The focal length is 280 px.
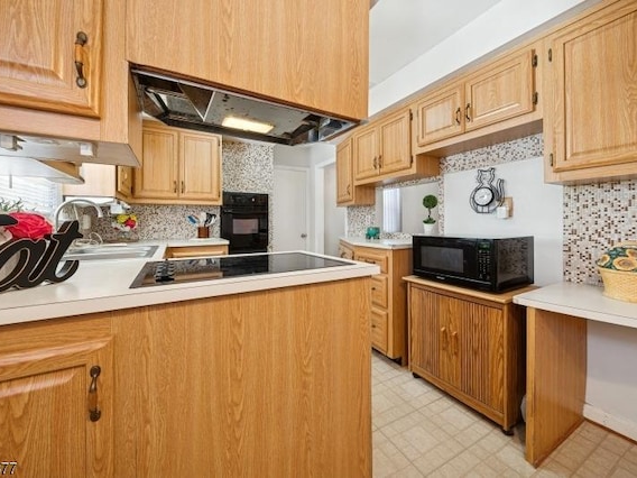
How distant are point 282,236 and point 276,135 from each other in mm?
3506

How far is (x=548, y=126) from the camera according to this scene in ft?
4.88

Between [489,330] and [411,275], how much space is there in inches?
30.4

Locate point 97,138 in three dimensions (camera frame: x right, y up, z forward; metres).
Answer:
(-0.56, 0.25, 0.69)

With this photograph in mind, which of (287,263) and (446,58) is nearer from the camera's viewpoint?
(287,263)

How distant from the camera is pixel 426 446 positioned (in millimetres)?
1495

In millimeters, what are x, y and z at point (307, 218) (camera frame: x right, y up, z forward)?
(-198, 376, 5045)

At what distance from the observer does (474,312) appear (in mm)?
1682

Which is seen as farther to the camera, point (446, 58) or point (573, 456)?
point (446, 58)

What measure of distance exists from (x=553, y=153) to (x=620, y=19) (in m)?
0.59

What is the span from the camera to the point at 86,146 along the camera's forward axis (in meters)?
0.75

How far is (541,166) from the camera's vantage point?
180 cm

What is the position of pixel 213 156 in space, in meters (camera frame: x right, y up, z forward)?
(-1.25, 0.98, 3.27)

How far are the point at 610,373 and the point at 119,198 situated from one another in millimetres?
3637

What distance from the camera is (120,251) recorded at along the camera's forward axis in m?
2.03

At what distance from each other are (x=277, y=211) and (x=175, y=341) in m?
4.16

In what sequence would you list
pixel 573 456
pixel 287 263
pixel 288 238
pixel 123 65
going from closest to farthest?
pixel 123 65
pixel 287 263
pixel 573 456
pixel 288 238

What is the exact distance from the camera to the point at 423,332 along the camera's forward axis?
2043 mm

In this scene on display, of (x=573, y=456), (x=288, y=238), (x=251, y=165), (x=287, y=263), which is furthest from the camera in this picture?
(x=288, y=238)

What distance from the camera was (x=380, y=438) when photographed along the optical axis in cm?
155

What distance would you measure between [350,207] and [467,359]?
241 cm

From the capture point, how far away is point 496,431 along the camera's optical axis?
5.20 feet

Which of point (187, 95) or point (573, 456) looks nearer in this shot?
point (187, 95)
